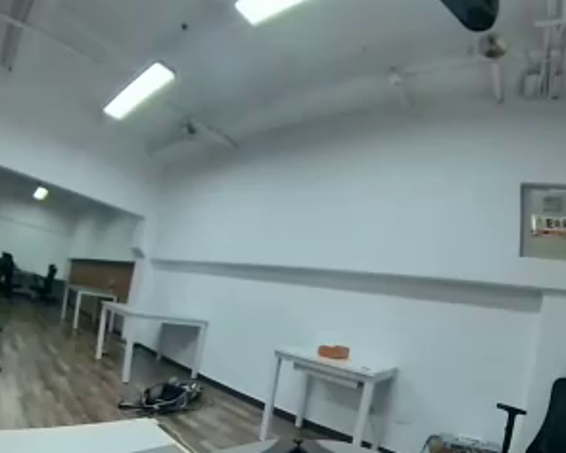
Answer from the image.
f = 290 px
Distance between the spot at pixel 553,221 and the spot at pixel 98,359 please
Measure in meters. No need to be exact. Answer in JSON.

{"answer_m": 4.6}

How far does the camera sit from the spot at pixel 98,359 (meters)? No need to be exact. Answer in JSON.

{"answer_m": 2.9}

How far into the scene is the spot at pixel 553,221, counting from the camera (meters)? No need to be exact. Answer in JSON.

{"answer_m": 1.6}

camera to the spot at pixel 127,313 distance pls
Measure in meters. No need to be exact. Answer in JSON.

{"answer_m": 2.7}

